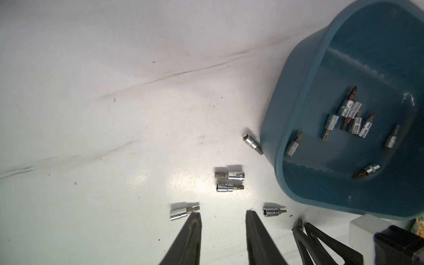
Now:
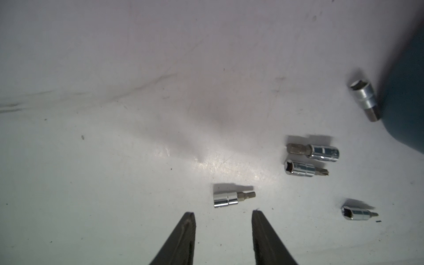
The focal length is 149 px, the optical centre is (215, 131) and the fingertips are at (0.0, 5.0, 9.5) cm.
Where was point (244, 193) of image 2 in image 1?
[192, 208]
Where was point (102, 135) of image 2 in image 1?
[89, 180]
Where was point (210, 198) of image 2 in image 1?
[168, 214]
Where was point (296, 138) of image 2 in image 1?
[220, 168]
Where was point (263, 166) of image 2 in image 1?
[202, 188]
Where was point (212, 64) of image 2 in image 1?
[160, 133]
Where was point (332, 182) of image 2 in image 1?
[251, 193]
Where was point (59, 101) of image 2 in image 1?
[60, 162]
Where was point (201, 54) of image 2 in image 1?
[152, 128]
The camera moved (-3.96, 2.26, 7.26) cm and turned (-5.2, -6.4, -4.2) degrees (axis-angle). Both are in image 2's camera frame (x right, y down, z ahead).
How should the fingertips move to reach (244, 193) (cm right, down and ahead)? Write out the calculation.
In image 1: (192, 208)
Lens distortion: small
Without the rotation = (192, 208) rotated by (5.2, 6.4, 4.2) degrees = (205, 190)
Shift in x = 205 - 244 = -39 px
Pixels from centre = 205 - 215 = -10 px
Depth = (focal length * move right - pixels from centre * move ahead) / shift = (149 * (-3.96) - (-10) * 7.26) / (-39) = (-590.04 - (-72.6)) / (-39) = -517.44 / (-39) = 13.3 cm
Right of the camera: about 2.6 cm
Down from the camera: about 5.2 cm
From the fingertips = (right, down, depth) - fingertips = (2.6, 5.2, 13.3) - (0.0, 5.0, 9.5) = (2.6, 0.2, 3.8) cm
Between the fingers? no
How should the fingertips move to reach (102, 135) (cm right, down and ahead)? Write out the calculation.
In image 1: (89, 180)
Lens distortion: small, but non-square pixels can throw off triangulation
Estimated depth: about 10.8 cm
Right of the camera = (x - centre x) * depth / focal length = (102 - 215) * 10.8 / 149 = -8.2 cm
Down from the camera = (y - centre y) * depth / focal length = (135 - 131) * 10.8 / 149 = 0.3 cm
From the fingertips = (right, down, depth) - fingertips = (-8.2, 0.3, 10.8) - (0.0, 5.0, 9.5) = (-8.2, -4.7, 1.3) cm
Between the fingers? no
